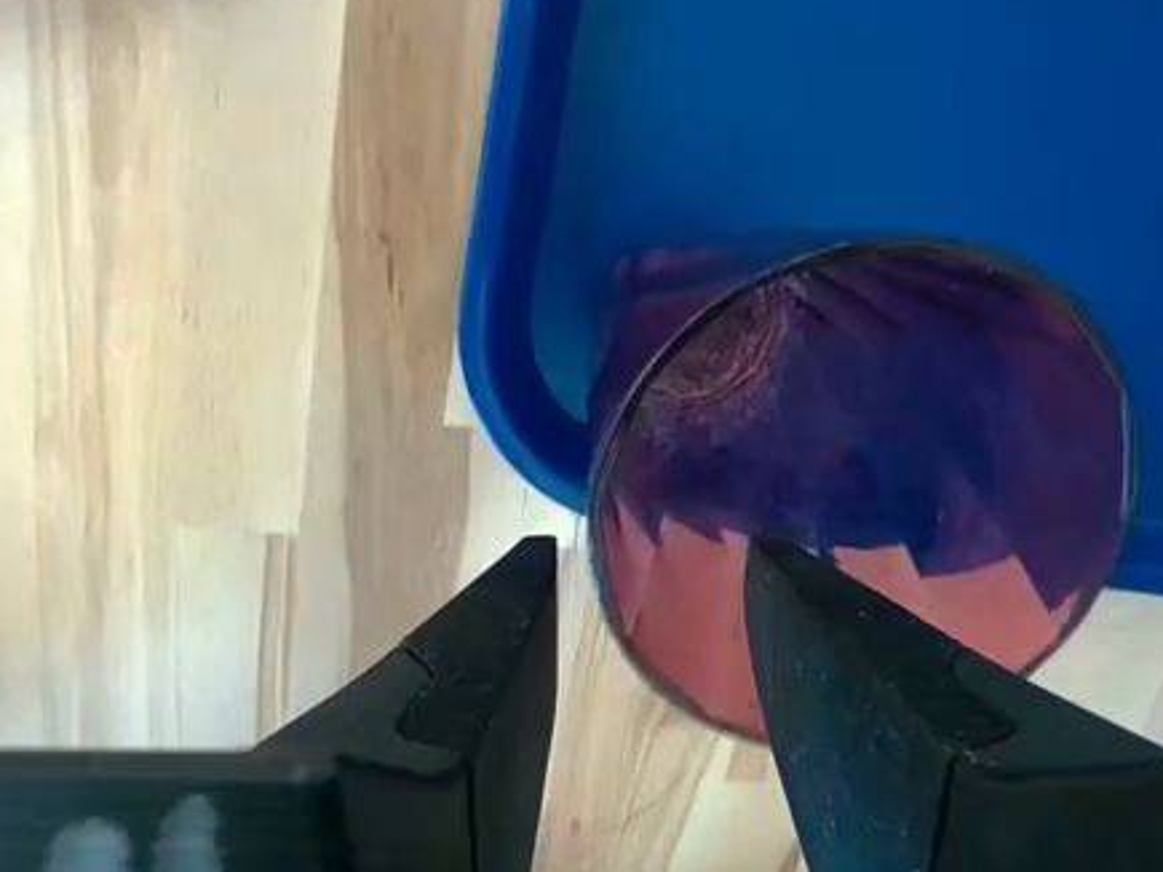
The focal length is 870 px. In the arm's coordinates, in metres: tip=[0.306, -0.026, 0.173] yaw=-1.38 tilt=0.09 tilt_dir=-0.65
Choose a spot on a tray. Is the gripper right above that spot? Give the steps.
Tray: at (1132, 111)
Where the gripper would land: (578, 324)
Gap right in the image ~ 0.185 m
Gap up in the image ~ 0.069 m
Image right, in the arm's axes = (cos(yaw), sin(yaw)) = (cos(-1.38), sin(-1.38)) = (0.190, -0.982)
Image up, in the arm's axes = (-sin(yaw), cos(yaw)) = (0.982, 0.190)
Move = gap right * image right + gap up * image up = 0.185 * (0.190, -0.982) + 0.069 * (0.982, 0.190) = (0.103, -0.169) m
Target = tip + move = (0.306, -0.026) + (0.103, -0.169) = (0.409, -0.195) m
Length of the move = sqrt(0.103**2 + (-0.169)**2) = 0.198 m
Lined up (within 0.02 m)? 0.198 >= 0.02, so no
